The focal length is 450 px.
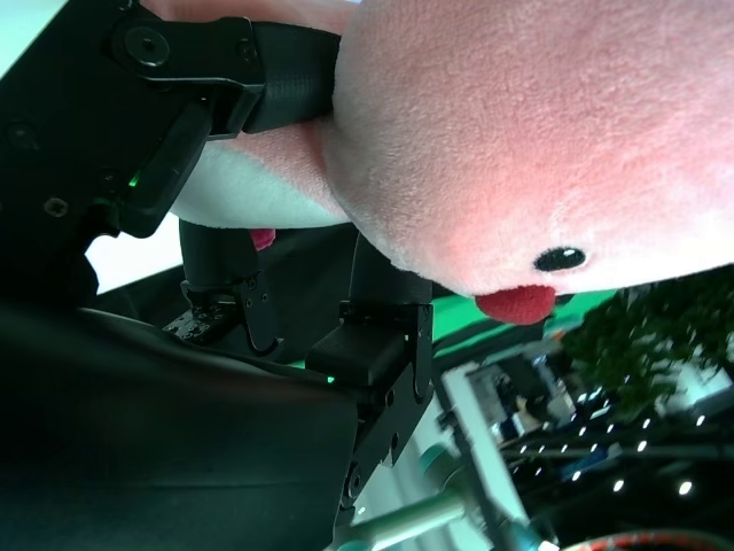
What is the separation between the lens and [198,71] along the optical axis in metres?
0.065

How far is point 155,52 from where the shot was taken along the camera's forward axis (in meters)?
0.062

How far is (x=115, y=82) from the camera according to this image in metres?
0.061

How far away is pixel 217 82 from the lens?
67 millimetres

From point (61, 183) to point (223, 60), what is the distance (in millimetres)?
29

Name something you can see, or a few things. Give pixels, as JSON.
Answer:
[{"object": "doll", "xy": [539, 138]}]

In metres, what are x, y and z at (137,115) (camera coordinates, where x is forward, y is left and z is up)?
(0.063, 0.033, 0.023)

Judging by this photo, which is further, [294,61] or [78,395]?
[294,61]

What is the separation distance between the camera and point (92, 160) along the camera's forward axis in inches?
2.38

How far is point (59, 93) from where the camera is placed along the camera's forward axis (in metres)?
0.058

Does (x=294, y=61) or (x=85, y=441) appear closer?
(x=85, y=441)

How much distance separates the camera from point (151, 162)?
65mm

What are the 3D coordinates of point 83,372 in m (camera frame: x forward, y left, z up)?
(0.055, 0.035, -0.011)

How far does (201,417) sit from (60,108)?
4.5 cm

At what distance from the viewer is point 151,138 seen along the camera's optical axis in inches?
2.54

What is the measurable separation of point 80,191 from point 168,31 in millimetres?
25
